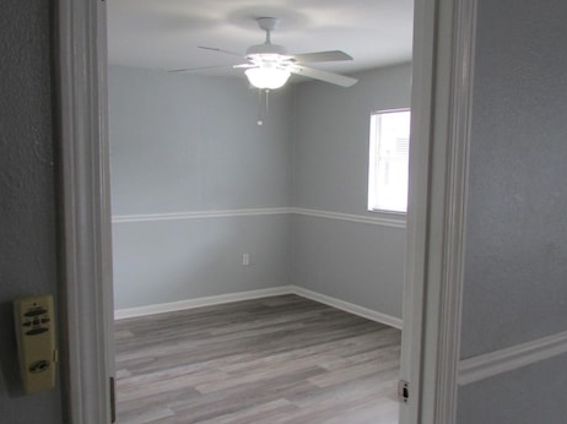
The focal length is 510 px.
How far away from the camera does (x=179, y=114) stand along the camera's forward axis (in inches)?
204

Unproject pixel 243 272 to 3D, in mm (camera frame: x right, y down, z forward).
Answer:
(-446, 685, 5722)

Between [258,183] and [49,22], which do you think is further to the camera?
[258,183]

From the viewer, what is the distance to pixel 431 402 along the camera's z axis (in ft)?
3.87

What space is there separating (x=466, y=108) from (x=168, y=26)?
2.78 meters

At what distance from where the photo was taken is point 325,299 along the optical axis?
559 centimetres

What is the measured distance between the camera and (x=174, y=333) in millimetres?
4568

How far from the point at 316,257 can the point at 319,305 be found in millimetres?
541

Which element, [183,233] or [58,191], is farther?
[183,233]

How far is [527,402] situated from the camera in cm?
142

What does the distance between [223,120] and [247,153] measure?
1.45ft

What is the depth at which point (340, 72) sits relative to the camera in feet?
16.4

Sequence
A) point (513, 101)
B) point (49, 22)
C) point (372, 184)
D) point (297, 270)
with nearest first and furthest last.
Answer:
point (49, 22) → point (513, 101) → point (372, 184) → point (297, 270)

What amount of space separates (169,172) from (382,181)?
2.12m

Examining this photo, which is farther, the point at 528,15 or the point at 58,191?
the point at 528,15

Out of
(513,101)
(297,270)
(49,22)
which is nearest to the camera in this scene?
(49,22)

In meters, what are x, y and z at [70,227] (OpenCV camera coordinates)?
(-0.30, 0.02, 0.73)

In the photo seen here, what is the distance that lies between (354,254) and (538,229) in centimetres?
385

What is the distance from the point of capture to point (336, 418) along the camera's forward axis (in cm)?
305

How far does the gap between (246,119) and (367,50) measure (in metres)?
1.85

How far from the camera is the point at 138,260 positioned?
5051 mm

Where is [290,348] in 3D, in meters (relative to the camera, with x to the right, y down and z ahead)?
(0.06, 1.15, 4.24)

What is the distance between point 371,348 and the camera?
4.23 meters
